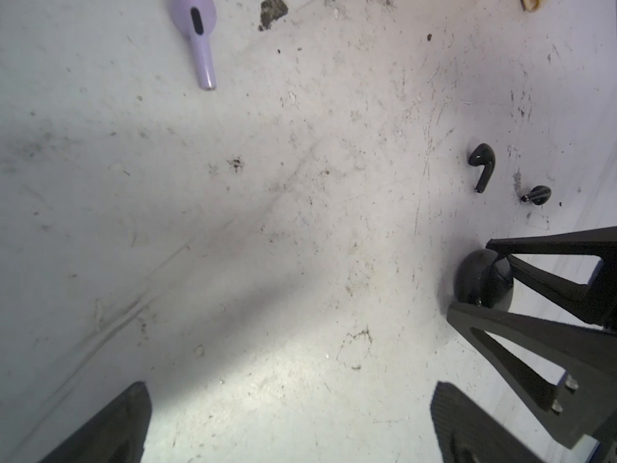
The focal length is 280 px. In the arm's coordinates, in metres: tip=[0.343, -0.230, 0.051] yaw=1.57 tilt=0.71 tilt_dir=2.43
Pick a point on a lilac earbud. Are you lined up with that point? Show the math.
Lilac earbud: pixel (195, 38)
Going straight down, the gripper lands at: (252, 366)
Offset right in the image: about -0.029 m
Offset up in the image: about 0.118 m
Image right, in the arm's axes = (cos(yaw), sin(yaw)) = (cos(1.57), sin(1.57)) = (0.001, 1.000)
Image up, in the arm's axes = (-sin(yaw), cos(yaw)) = (-1.000, 0.001)
Move = offset right * image right + offset up * image up = -0.029 * (0.001, 1.000) + 0.118 * (-1.000, 0.001) = (-0.118, -0.029) m
New position = tip + move = (0.343, -0.230) + (-0.118, -0.029) = (0.225, -0.259) m
Distance to move = sqrt((-0.118)^2 + (-0.029)^2) = 0.122 m
Lined up (within 0.02 m)? 0.122 >= 0.02, so no
